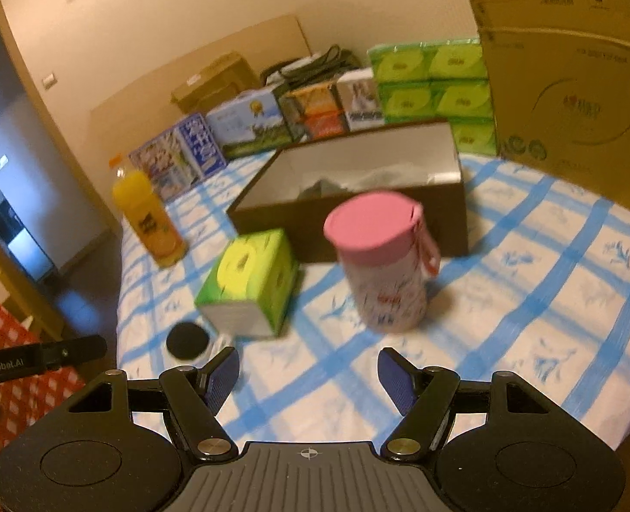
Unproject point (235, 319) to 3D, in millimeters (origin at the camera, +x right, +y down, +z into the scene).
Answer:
(-101, 80, 398)

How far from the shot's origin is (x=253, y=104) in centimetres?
92.8

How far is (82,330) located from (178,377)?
2195mm

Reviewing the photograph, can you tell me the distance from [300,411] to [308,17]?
2.006 meters

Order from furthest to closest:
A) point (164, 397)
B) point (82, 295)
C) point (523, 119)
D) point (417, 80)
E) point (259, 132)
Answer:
point (82, 295)
point (259, 132)
point (417, 80)
point (523, 119)
point (164, 397)

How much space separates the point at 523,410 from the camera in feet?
0.220

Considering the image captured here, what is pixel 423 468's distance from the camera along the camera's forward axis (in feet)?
0.158

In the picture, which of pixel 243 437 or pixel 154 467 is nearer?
pixel 154 467

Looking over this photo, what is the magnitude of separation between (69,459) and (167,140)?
3.534 feet

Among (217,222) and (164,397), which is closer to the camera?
(164,397)

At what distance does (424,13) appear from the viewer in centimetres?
96.0

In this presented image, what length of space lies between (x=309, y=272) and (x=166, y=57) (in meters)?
1.691

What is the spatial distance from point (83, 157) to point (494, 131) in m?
1.920

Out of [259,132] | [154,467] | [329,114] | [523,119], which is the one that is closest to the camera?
[154,467]

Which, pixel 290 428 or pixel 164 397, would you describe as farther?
pixel 290 428

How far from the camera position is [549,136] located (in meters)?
0.425

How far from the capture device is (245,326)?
40.3cm

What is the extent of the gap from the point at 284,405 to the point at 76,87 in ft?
6.317

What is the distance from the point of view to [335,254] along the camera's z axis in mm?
470

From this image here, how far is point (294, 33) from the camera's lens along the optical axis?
5.462 ft

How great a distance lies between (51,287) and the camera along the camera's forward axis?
2.414m

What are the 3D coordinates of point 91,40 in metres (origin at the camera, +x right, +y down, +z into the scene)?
(-1.212, -1.223, 1.163)

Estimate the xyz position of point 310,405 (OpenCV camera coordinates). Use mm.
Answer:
(-4, 160, 322)
